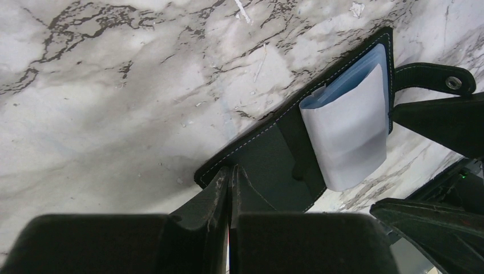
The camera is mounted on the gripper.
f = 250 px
Which direction, left or right, do you sweep the metal snap seen at (452, 82) to get it farther from the gripper, as the camera sees it? Answer: Right.
If the metal snap seen at (452, 82) is the target, which direction of camera turn would worsen the aim, left or right? Answer: Left.
